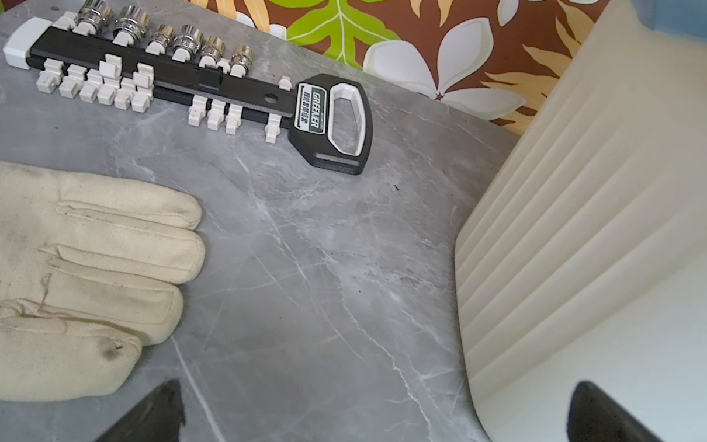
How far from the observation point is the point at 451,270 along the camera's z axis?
351 millimetres

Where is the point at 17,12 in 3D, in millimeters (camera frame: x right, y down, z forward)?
(-318, -187, 376)

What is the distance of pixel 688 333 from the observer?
0.145 metres

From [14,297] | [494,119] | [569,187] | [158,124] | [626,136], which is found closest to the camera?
[626,136]

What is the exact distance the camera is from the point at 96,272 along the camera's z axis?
0.250 meters

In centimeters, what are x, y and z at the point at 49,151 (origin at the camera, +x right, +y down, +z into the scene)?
(-22.6, -5.0, 30.3)

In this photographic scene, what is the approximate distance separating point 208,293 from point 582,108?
0.840ft

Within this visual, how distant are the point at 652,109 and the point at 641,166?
0.023 m

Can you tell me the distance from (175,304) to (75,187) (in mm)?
105

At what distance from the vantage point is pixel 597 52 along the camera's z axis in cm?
20.0

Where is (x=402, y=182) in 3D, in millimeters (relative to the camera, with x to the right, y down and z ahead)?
(51, -38, 397)

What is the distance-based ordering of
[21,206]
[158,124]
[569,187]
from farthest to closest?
[158,124] > [21,206] > [569,187]

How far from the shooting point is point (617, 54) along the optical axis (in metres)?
0.183

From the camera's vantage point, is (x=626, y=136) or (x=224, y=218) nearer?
(x=626, y=136)

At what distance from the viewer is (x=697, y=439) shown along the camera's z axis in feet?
0.558

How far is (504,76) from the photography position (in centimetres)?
50.5

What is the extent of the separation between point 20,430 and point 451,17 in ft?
1.661

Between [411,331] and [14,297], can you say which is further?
[411,331]

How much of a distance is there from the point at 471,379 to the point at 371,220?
0.145 metres

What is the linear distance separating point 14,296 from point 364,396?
209 mm

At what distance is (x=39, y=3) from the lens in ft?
1.285

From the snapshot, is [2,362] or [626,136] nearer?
[626,136]

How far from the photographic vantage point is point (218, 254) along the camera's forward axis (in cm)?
29.5
